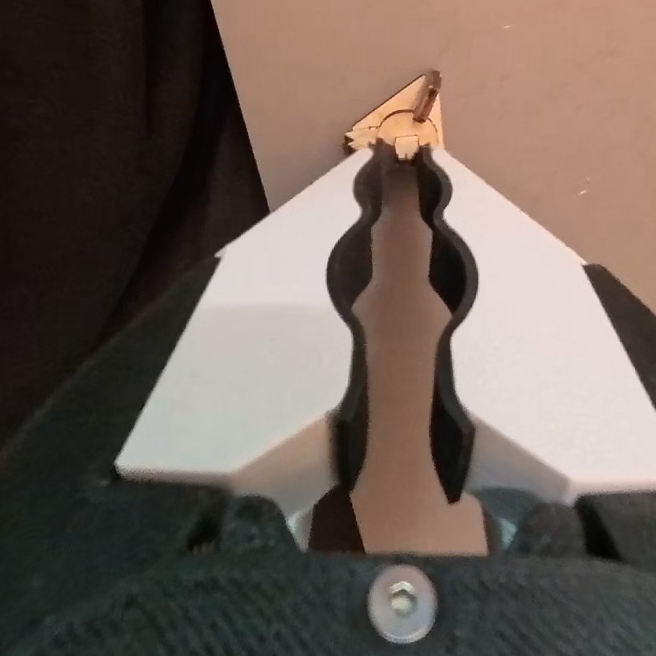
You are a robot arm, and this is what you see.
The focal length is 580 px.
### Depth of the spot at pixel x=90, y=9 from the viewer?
~147 mm

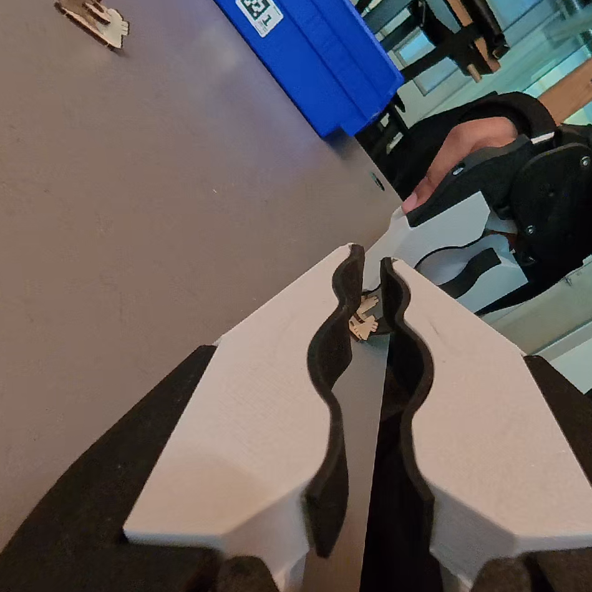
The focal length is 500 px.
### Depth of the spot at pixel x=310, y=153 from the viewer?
~477 mm

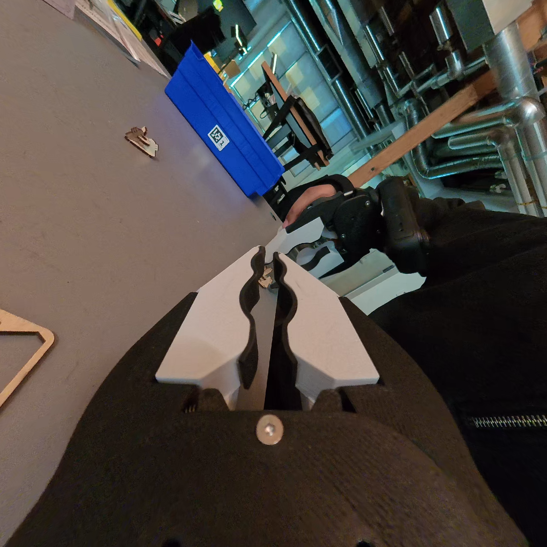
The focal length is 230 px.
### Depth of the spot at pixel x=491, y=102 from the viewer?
~2526 mm

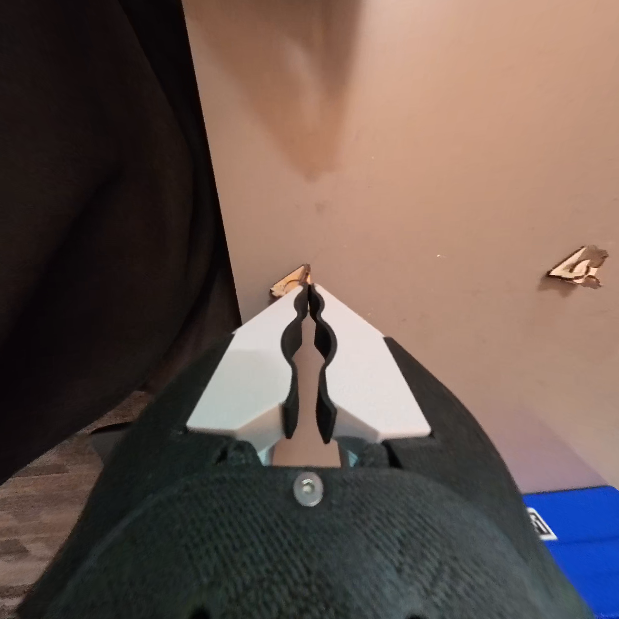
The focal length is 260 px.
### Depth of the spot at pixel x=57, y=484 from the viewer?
~1289 mm

